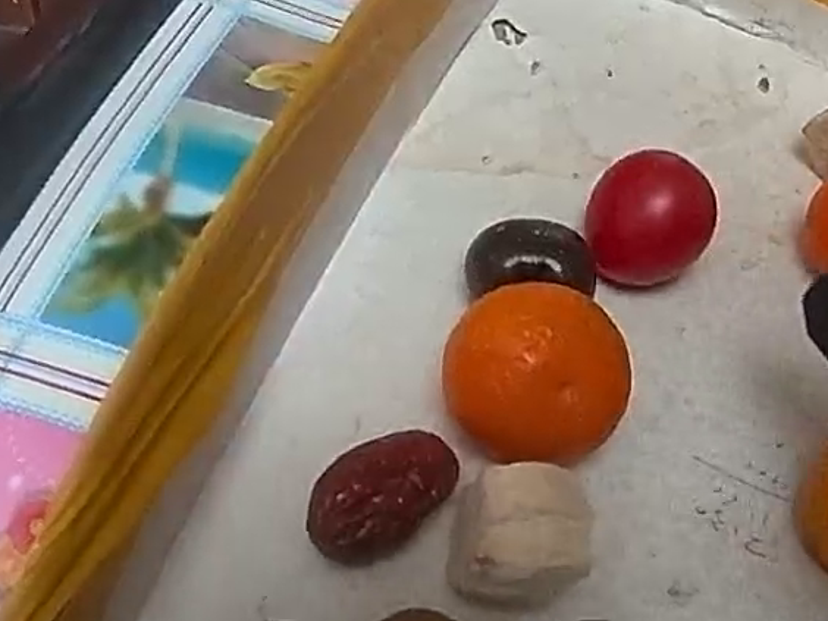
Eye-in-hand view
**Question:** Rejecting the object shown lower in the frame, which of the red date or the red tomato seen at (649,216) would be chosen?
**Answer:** the red tomato

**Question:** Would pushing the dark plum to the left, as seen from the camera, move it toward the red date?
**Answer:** yes

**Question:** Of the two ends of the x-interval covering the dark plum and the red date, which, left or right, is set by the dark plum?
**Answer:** right

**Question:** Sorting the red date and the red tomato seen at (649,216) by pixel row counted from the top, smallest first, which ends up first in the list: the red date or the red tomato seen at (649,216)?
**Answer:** the red tomato

